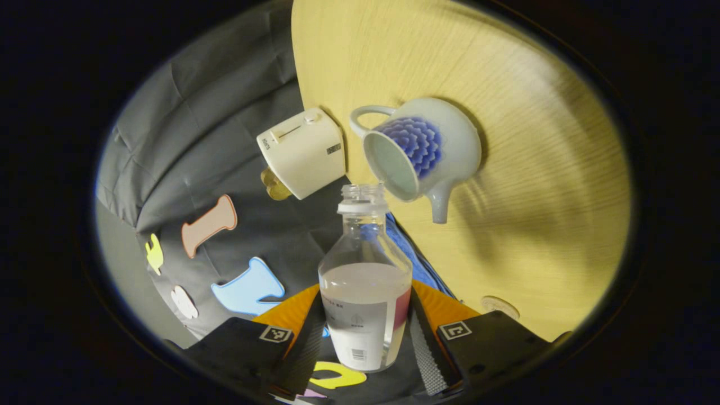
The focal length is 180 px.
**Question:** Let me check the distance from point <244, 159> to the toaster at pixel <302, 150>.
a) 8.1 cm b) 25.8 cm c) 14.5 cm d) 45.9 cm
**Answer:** b

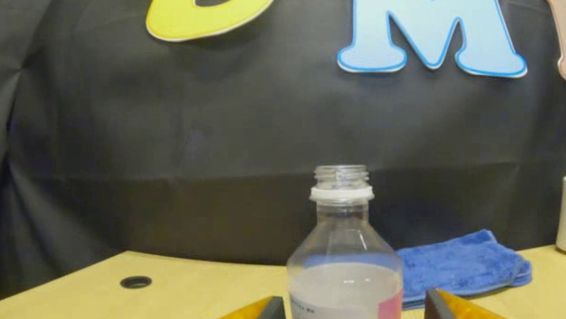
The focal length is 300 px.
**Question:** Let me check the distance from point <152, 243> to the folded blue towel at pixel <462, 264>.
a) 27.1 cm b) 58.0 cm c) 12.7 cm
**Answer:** b

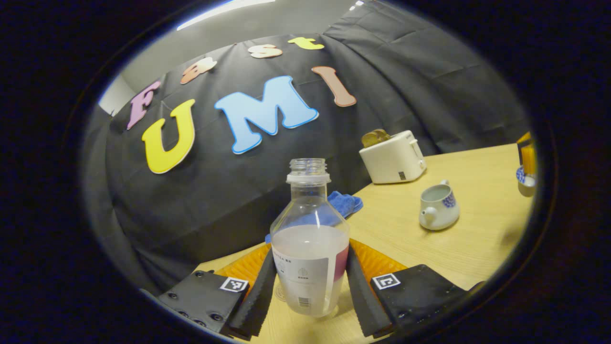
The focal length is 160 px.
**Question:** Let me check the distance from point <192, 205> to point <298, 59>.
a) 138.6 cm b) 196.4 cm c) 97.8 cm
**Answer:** c

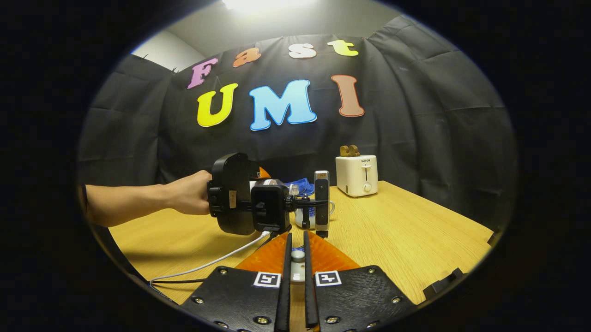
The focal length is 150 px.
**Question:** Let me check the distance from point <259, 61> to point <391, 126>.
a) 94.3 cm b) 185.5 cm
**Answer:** a

